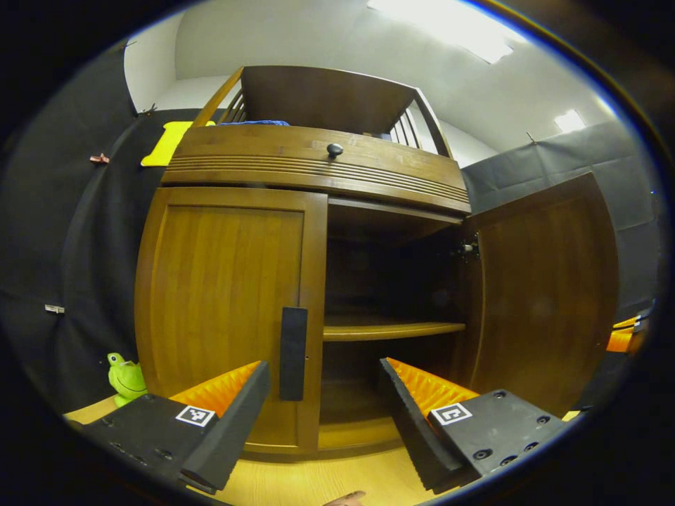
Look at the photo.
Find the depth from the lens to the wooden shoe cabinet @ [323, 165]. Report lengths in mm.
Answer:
344
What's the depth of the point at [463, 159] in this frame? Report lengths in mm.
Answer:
1511
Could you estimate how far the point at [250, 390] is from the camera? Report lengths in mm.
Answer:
101
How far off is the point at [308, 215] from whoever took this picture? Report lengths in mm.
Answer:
322
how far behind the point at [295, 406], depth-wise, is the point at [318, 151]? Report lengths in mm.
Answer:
86
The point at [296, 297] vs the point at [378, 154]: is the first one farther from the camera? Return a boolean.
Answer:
False
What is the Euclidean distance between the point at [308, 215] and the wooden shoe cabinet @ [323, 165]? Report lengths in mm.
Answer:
105
